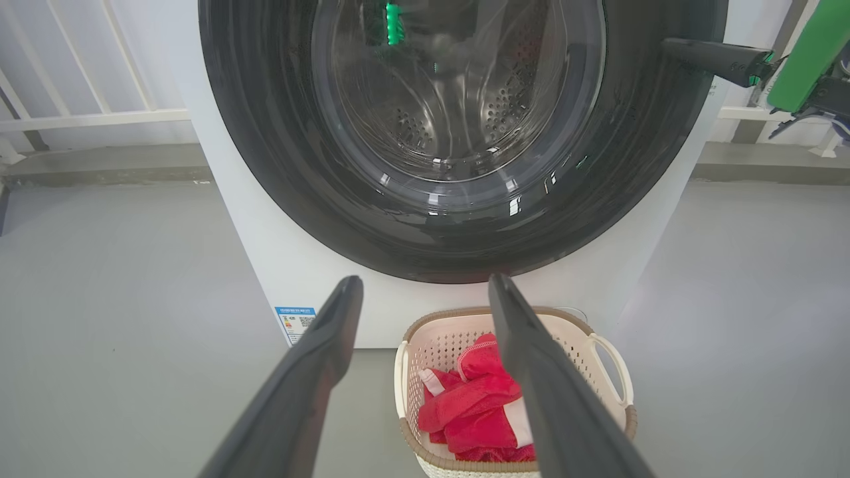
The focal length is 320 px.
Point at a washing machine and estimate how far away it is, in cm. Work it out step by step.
Pixel: (453, 140)
Edges: (213, 173), (688, 173)
Size in pixels = 688 − 213 = 475 px
True size ≈ 55.9 cm
Depth = focal length × true size ÷ size in pixels = 320 × 55.9 ÷ 475 = 37.7 cm
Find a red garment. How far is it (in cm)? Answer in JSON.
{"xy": [473, 419], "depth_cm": 40.8}
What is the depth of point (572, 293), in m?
0.488
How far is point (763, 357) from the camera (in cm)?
54.7
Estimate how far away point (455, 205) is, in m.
0.405
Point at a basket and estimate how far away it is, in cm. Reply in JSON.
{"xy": [443, 332], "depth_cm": 50.5}
